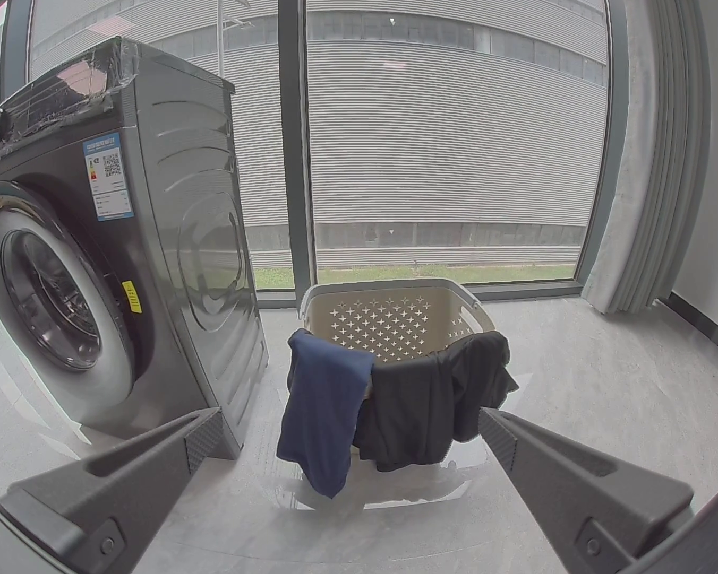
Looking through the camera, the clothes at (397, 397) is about 470 millimeters away.
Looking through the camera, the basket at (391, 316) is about 717 millimeters away.
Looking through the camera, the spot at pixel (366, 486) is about 548 millimeters away.
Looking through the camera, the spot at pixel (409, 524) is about 470 millimeters away.
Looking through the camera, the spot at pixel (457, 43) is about 794 millimeters away.
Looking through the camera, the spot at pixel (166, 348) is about 385 millimeters away.
